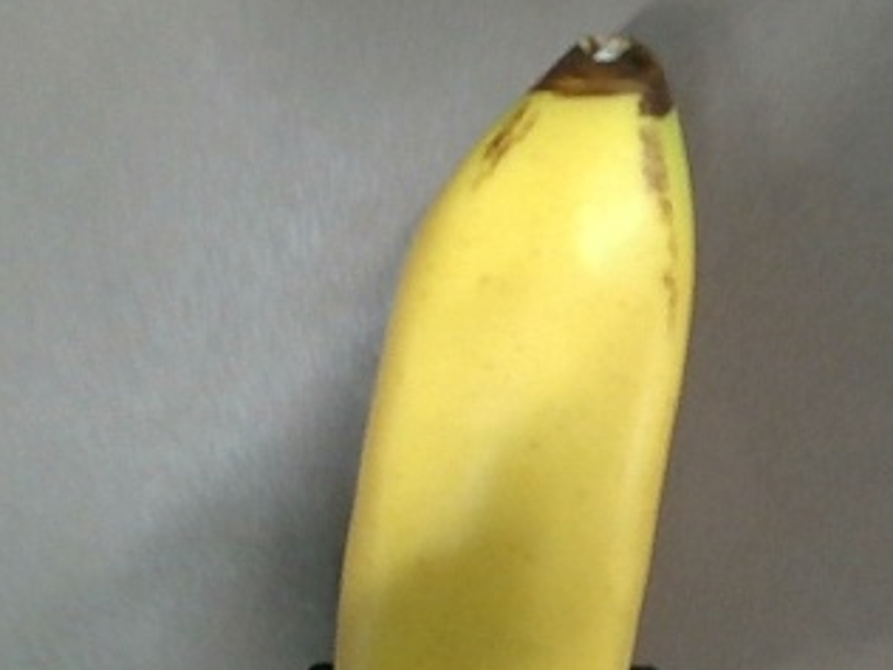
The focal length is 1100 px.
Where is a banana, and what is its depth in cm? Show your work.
Pixel: (518, 439)
Endpoints: (354, 507), (651, 550)
Apparent span = sqrt((651 - 354)^2 + (550 - 507)^2) = 300 px
Actual span ≈ 3.5 cm
Depth = focal length * actual span / apparent span = 1100 * 3.5 / 300 = 12.8 cm
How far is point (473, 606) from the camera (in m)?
0.12
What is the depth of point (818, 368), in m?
0.16
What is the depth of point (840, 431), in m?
0.16
